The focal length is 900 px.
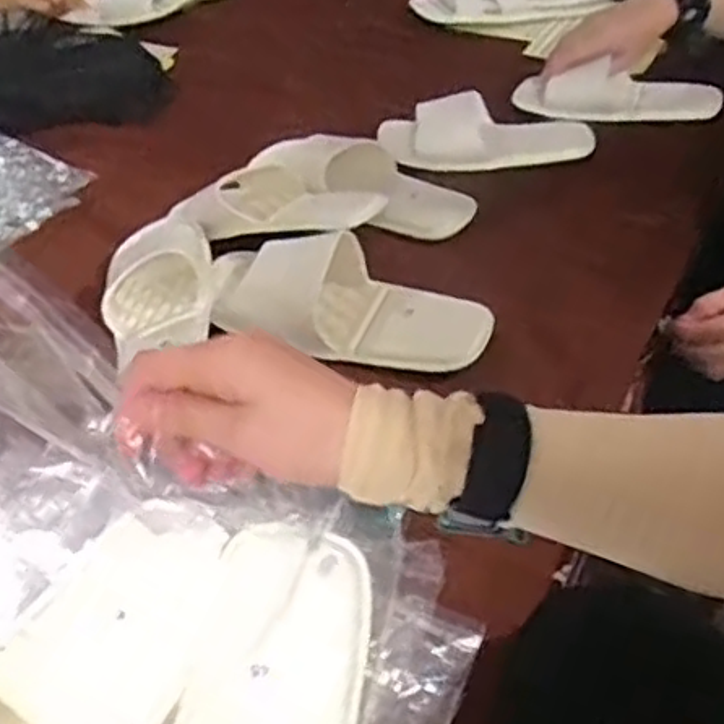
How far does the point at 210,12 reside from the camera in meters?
1.273

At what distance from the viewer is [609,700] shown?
549mm

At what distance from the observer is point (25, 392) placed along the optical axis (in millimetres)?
425

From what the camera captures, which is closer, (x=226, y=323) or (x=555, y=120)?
(x=226, y=323)

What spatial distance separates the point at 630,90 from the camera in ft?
3.408

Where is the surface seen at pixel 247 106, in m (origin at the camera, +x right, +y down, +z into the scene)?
(-0.143, -0.323, 1.147)

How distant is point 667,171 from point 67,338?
2.577 feet

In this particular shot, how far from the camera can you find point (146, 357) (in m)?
0.410

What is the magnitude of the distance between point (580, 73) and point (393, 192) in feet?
1.010

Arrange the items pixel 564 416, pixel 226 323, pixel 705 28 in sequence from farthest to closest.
pixel 705 28, pixel 226 323, pixel 564 416

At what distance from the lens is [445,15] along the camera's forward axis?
1.199m

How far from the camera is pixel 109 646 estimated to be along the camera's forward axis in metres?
0.487

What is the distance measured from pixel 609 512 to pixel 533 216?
56.4cm

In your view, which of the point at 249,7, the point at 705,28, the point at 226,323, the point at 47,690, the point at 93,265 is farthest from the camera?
the point at 249,7

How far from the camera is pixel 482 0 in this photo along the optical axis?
1182 millimetres

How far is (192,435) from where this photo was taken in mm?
403

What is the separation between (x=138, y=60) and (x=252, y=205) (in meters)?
0.383

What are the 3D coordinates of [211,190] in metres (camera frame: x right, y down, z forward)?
(-0.141, -0.162, 0.861)

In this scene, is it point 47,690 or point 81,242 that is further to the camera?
point 81,242

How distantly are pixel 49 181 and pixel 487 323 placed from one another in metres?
0.512

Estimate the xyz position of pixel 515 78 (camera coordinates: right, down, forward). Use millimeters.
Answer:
(188, -346, 1098)

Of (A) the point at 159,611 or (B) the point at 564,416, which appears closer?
(B) the point at 564,416

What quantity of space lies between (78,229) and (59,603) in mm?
557
